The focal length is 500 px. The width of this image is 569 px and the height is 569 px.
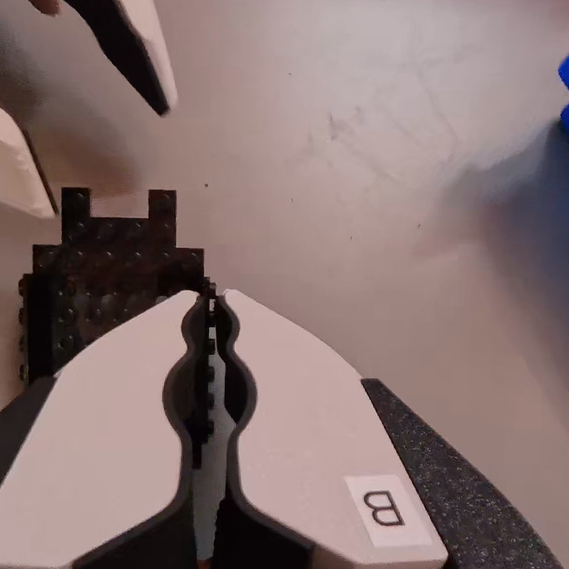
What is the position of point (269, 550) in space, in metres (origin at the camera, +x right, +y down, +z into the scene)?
(-0.002, 0.037, 0.067)

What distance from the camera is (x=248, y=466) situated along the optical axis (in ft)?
0.25

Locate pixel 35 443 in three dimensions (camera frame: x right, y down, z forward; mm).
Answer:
(-40, 26, 74)

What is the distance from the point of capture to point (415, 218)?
18.3cm

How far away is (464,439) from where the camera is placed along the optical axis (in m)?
0.17

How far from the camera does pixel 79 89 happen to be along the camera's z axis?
0.559ft

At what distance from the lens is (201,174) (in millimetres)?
171

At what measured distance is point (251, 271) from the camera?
0.547 ft

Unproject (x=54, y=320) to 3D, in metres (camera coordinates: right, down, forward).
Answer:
(-0.065, 0.011, 0.134)

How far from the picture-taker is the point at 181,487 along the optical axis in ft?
0.23

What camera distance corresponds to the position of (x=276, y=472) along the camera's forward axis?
75 mm

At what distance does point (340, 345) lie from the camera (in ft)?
0.55
